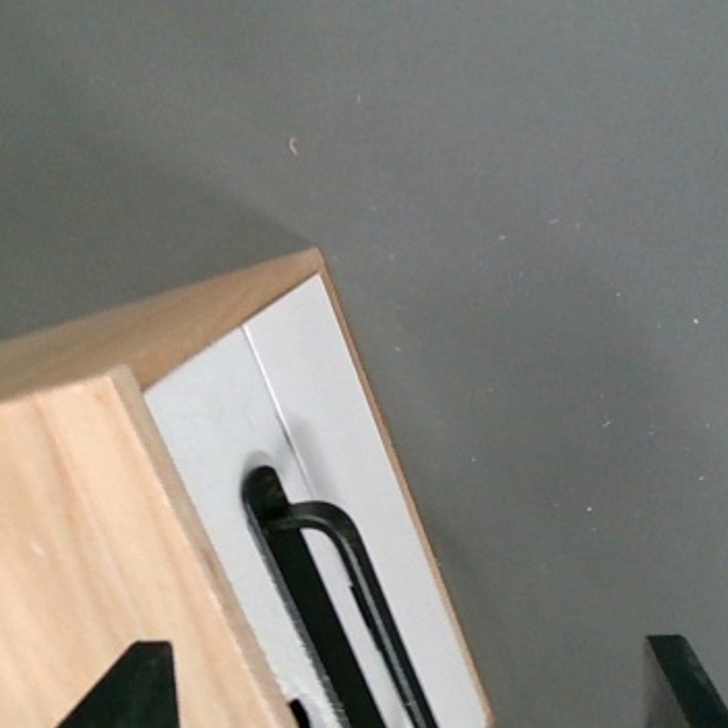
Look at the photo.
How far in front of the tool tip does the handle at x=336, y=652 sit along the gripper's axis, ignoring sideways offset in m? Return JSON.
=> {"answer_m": 0.182}
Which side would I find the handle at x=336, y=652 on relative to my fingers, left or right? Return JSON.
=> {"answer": "left"}
